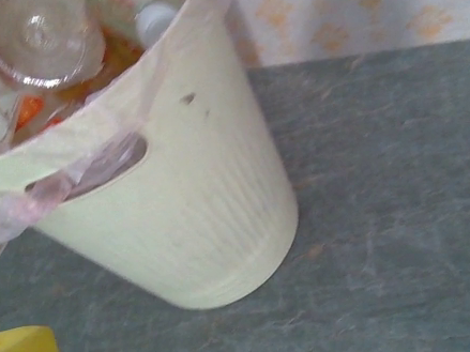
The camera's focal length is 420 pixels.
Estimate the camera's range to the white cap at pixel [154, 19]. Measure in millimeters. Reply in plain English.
The white cap at pixel [154, 19] is at a depth of 271 mm.
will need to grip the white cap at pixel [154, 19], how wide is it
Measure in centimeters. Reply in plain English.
Width-wise, the white cap at pixel [154, 19] comes in at 2.9 cm.
